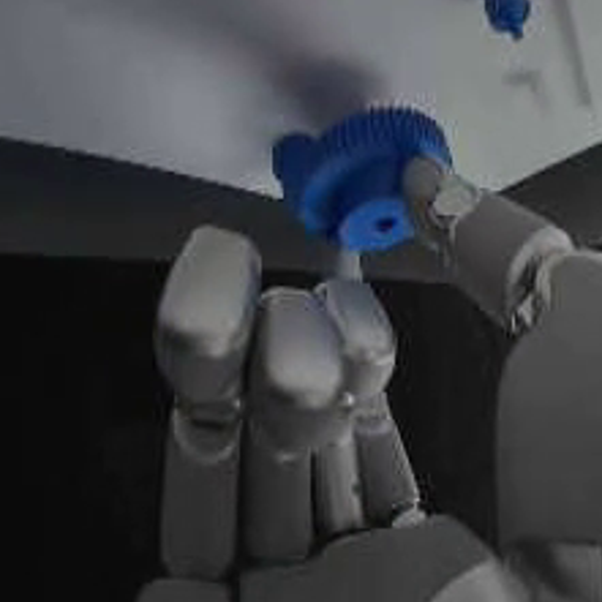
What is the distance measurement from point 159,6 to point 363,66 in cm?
7.2

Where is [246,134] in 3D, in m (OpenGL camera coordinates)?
(-0.025, 0.056, -0.155)

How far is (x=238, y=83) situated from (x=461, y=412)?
43.22 inches

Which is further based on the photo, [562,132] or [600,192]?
[600,192]

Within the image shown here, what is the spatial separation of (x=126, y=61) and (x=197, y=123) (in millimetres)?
39

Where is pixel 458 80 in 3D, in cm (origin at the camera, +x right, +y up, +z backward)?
(6.1, 7.5, -13.3)

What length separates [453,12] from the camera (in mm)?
102

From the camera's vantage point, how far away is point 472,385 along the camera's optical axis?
1111mm

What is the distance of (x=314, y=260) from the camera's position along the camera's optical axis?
0.336 metres

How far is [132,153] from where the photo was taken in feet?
0.498

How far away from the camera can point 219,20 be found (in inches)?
4.03

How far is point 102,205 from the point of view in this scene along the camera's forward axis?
0.638 feet

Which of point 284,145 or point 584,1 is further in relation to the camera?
point 284,145

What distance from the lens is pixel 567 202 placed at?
29.4cm

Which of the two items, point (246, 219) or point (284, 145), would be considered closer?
point (284, 145)

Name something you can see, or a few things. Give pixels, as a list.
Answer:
- gear [363, 178]

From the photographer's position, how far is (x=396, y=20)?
0.106m
